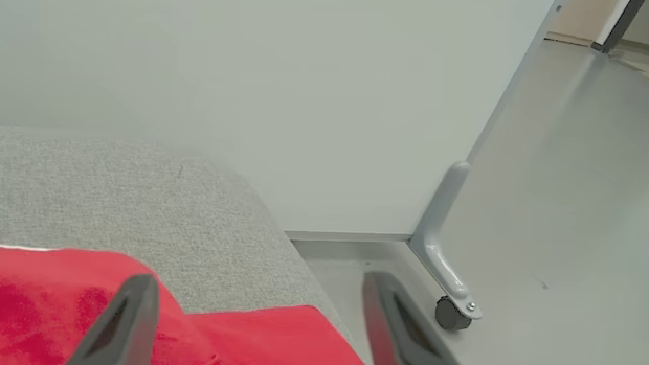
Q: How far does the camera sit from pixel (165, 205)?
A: 36.0 cm
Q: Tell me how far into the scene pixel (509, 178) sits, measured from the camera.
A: 168.1 cm
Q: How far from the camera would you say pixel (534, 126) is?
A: 216.8 cm
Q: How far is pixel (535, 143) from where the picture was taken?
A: 200.5 cm
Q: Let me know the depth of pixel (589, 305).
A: 119.9 cm
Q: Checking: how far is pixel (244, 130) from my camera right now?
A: 75.0 cm
